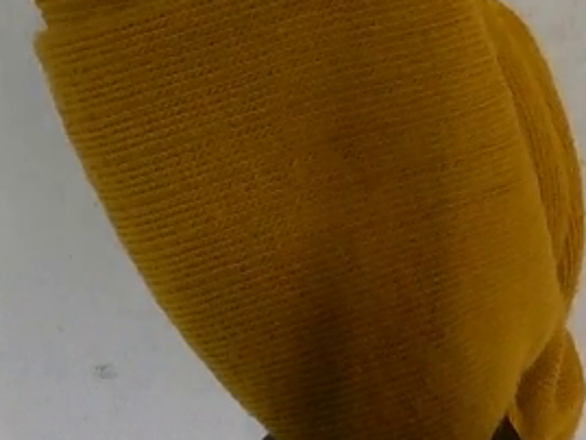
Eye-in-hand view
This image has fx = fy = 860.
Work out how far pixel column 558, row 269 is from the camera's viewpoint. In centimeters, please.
13 centimeters
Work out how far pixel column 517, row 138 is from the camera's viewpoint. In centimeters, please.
11 centimeters
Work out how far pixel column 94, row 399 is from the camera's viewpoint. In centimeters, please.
16 centimeters
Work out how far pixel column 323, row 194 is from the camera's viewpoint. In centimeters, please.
10 centimeters
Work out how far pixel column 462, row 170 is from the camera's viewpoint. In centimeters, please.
10 centimeters
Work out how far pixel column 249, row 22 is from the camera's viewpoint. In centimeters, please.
10 centimeters
